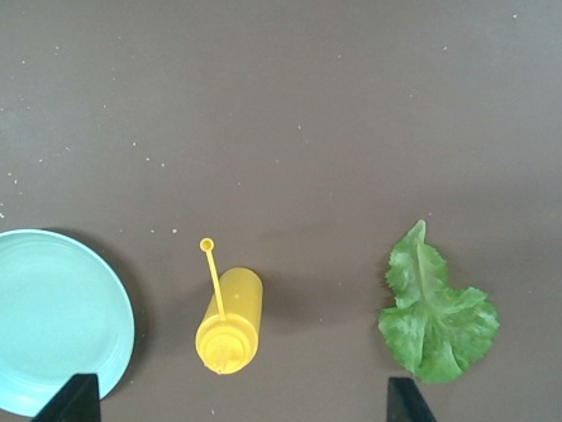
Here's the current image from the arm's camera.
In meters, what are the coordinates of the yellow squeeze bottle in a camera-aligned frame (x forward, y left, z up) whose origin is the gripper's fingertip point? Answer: 0.195, 0.027, -0.031
